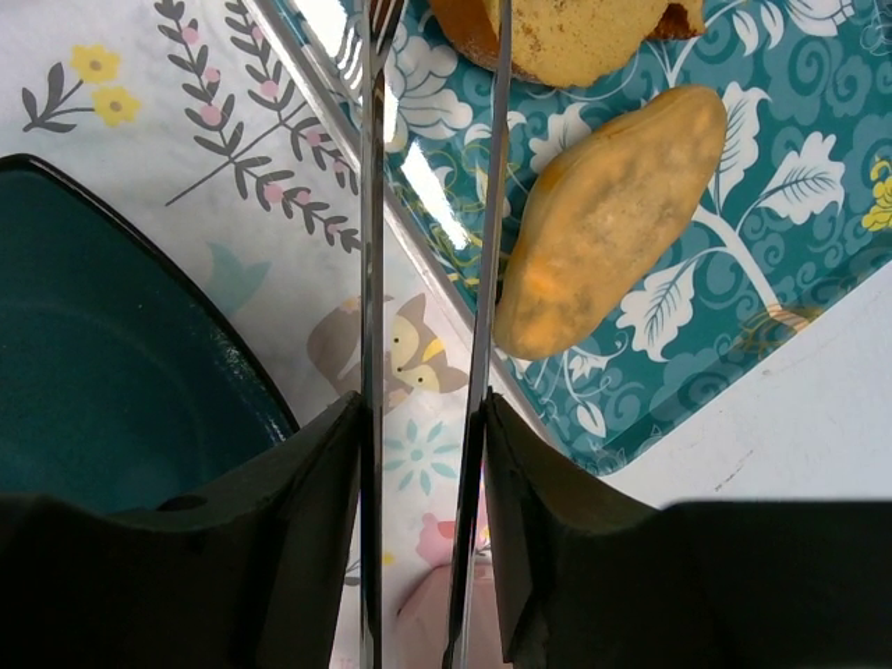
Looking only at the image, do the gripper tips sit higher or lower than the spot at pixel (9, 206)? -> lower
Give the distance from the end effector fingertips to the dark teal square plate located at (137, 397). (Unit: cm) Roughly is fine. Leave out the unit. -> 13
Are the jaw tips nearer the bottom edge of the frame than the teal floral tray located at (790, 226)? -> yes
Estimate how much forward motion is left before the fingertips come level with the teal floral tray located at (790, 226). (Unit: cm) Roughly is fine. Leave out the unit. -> 15
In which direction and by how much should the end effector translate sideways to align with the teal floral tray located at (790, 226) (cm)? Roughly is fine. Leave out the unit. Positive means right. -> 19
